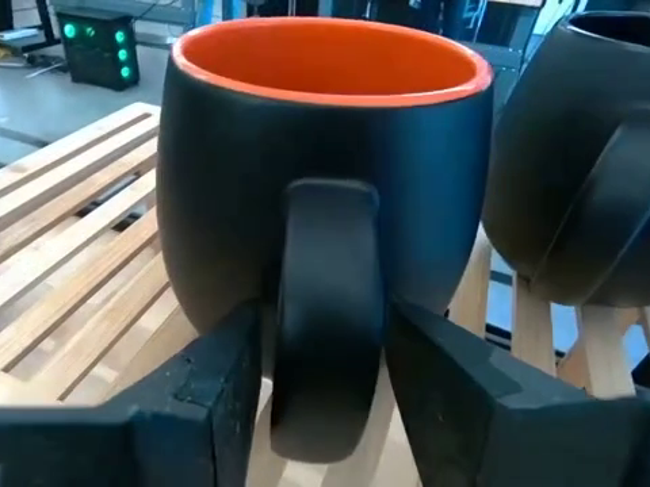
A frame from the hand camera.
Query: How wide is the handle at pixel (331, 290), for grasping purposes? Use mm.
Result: It measures about 19 mm.
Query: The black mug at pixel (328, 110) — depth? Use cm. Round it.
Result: 9 cm from the camera.
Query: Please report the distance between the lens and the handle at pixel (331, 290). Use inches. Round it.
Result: Maybe 3 in.
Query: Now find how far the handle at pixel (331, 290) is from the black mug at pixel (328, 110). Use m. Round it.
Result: Looks like 0.04 m.
